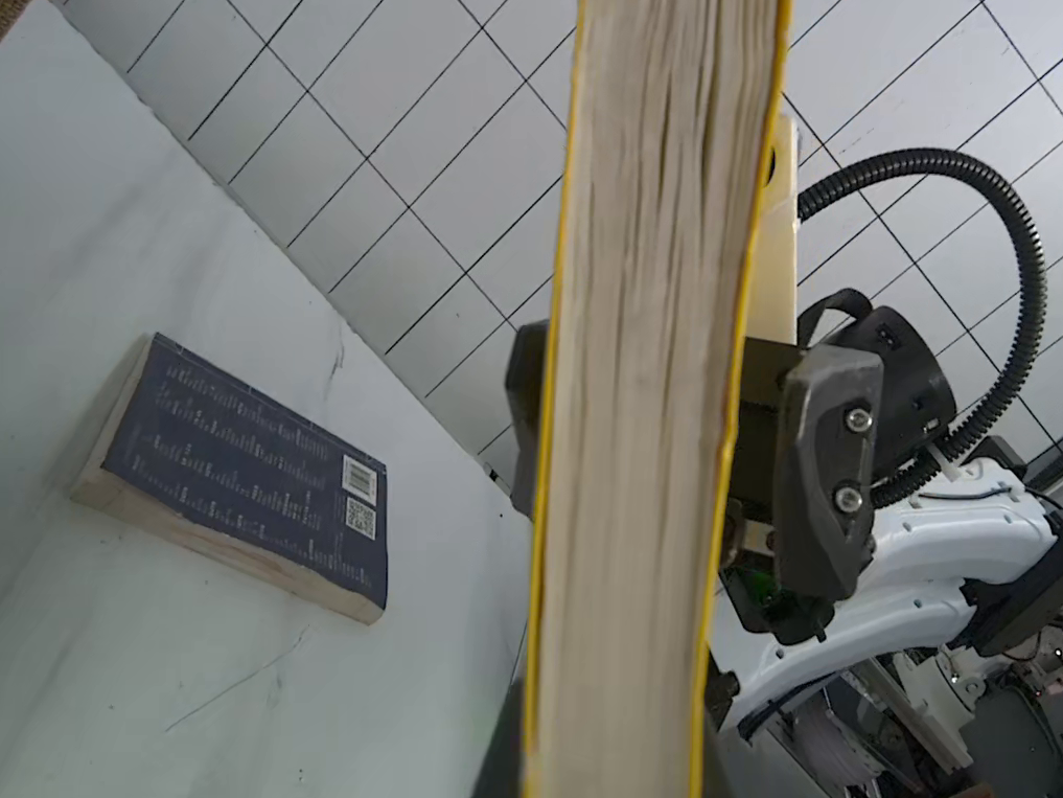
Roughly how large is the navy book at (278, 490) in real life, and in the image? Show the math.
Actual size ~ 18.4 cm
Endpoints: (112, 414), (384, 540)
Size in the image = sqrt((384 - 112)**2 + (540 - 414)**2) = 300 px
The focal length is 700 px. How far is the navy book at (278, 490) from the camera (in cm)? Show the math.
Depth = focal length * actual size / size in the image = 700 * 18.4 / 300 = 42.9 cm
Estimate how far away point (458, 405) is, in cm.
75.5
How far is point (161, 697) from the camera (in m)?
0.32
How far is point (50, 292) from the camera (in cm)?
41.7
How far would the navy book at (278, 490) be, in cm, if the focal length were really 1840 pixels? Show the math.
Depth = focal length * actual size / size in the image = 1840 * 18.4 / 300 = 112.9 cm
